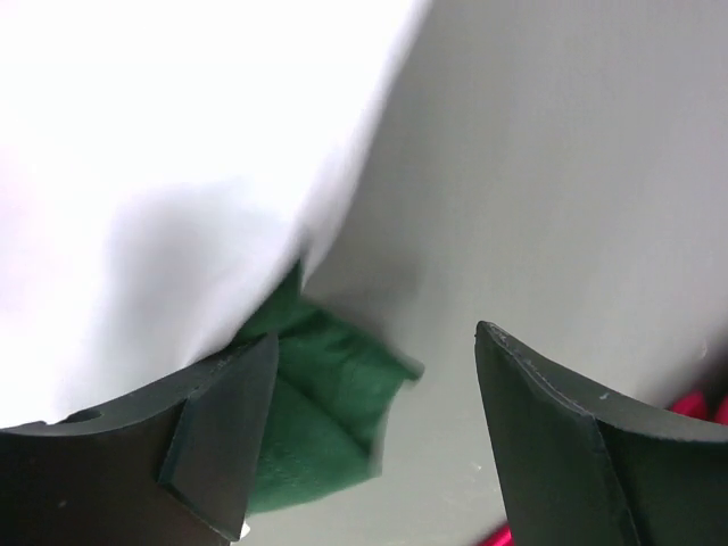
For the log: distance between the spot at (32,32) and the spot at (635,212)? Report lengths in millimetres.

217 mm

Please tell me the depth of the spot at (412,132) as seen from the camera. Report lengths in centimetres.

14.7 cm

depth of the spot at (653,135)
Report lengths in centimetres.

18.7 cm

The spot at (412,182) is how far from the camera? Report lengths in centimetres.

15.2 cm

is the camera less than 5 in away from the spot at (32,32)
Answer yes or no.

Yes

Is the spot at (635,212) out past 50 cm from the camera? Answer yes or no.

No

